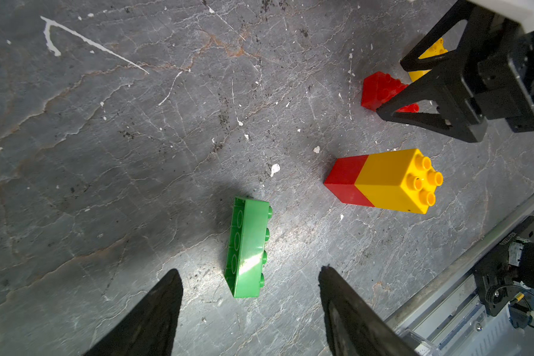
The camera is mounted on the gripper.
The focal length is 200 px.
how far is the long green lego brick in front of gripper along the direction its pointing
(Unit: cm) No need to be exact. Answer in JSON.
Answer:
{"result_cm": 4}
